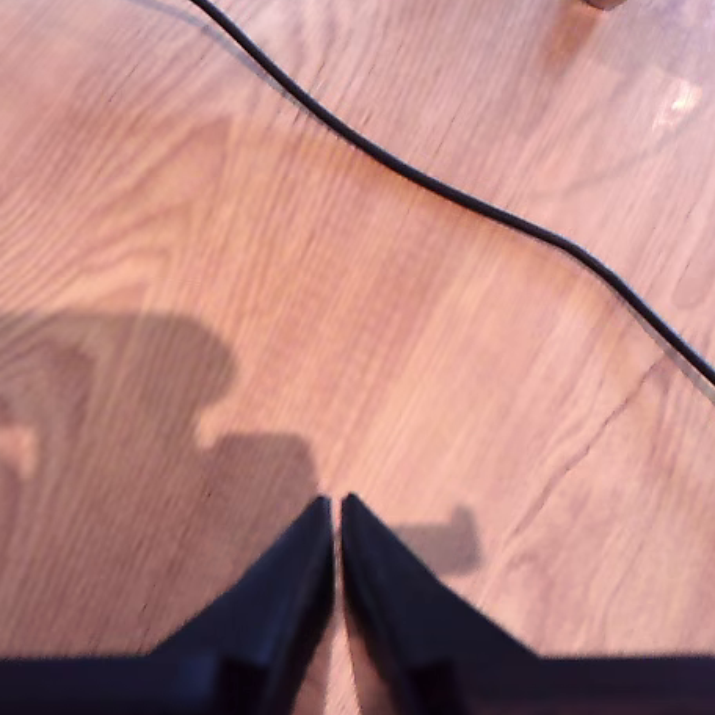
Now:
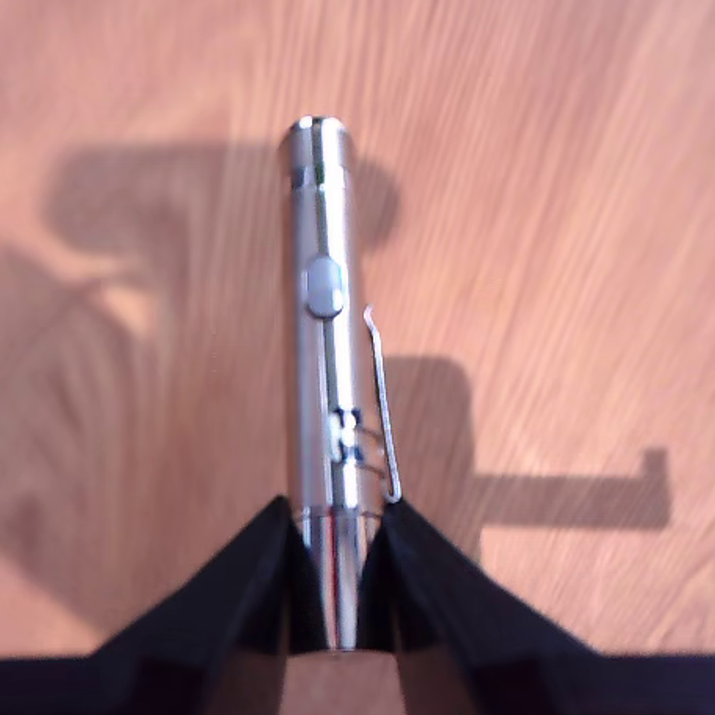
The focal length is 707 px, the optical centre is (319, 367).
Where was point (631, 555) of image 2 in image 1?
hidden
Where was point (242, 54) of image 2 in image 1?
[162, 249]
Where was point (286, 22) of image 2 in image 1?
[199, 233]
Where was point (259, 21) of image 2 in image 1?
[179, 228]
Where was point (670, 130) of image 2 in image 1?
[461, 357]
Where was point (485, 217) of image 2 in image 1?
[328, 397]
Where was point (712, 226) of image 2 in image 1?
[485, 428]
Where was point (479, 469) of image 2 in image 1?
hidden
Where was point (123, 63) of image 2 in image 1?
[65, 238]
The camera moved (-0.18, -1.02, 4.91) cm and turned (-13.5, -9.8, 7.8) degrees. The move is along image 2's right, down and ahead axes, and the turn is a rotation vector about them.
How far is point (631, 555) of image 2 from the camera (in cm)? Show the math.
Match in image 1: hidden, so can't triangulate
Depth ≈ 17.5 cm
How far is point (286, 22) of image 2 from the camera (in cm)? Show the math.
Match in image 1: (199, 233)
Lens distortion: small
Without the rotation = (199, 233) rotated by (13.5, 9.8, -7.8) degrees = (287, 64)
Disparity in y = 64 − 22 = 42 px
Pixels from centre = 64 − 367 = -303 px
Depth = (focal length × move down − pixels from centre × move ahead) / disparity = (707 × (-1.02) − (-303) × 4.91) / 42 = (-721.14 − (-1487.73)) / 42 = 766.59 / 42 = 18.3 cm
